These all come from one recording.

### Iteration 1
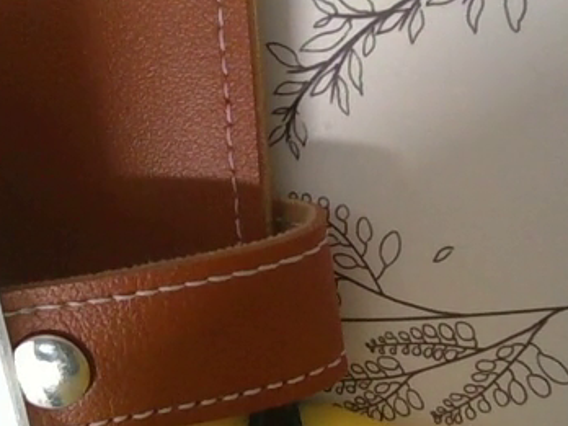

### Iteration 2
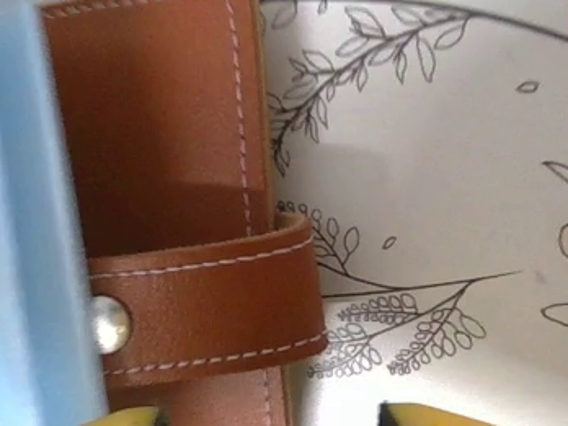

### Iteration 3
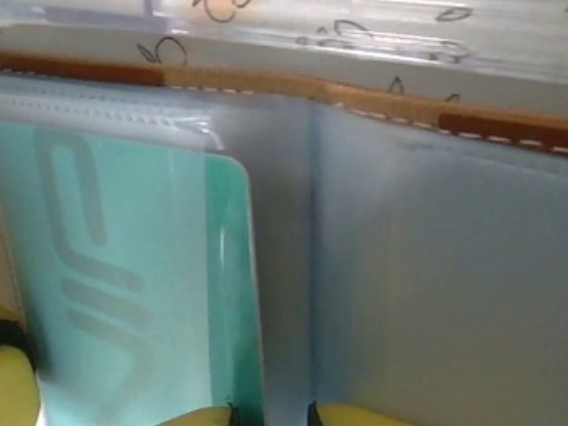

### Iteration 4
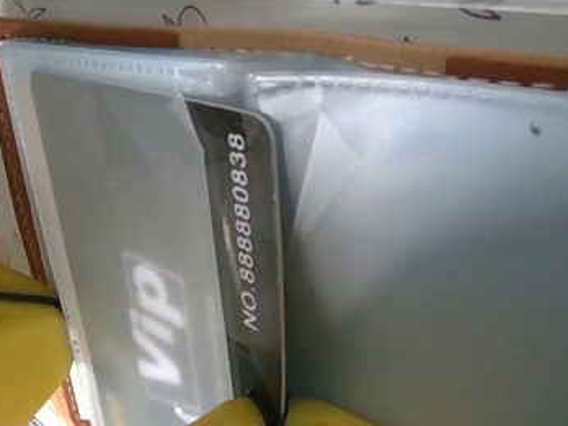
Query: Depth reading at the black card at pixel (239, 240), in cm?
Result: roughly 8.7 cm
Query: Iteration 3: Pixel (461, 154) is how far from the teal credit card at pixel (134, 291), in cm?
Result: roughly 5.5 cm
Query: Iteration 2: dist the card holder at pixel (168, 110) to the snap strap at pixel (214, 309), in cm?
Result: roughly 3.4 cm
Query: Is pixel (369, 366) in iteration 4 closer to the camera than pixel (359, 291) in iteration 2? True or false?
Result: true
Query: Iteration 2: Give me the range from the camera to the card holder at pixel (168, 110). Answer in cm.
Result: roughly 10.8 cm
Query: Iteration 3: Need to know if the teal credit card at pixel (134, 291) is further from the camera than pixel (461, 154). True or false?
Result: true
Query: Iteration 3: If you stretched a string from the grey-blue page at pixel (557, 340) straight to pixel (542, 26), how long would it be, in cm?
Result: roughly 3.6 cm
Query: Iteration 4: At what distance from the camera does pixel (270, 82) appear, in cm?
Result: roughly 7.8 cm
